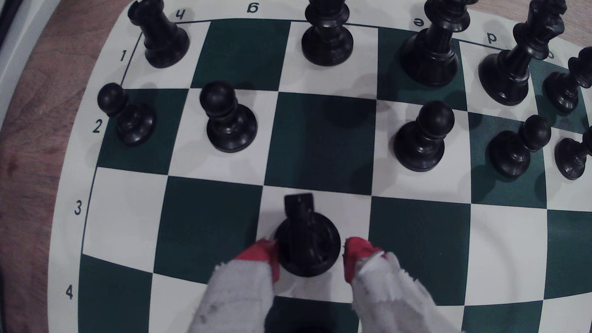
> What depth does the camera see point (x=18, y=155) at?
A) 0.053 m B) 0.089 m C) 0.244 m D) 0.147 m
D
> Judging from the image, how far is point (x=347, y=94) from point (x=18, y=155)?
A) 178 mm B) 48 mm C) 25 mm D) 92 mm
A
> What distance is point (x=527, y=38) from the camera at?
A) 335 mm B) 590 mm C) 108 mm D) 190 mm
C
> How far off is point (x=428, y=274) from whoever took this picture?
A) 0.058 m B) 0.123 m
B
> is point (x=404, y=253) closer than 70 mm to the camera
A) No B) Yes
A
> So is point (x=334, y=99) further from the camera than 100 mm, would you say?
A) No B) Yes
B
